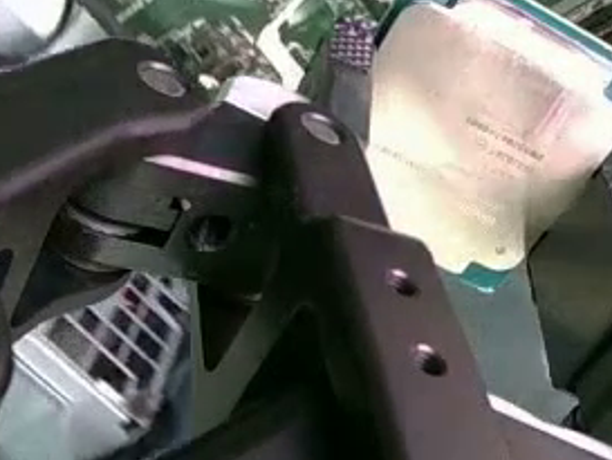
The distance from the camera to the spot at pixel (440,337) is 82 mm.
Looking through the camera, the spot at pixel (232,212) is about 110 mm away.
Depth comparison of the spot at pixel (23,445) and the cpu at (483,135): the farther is the spot at pixel (23,445).
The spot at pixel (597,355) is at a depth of 128 mm.
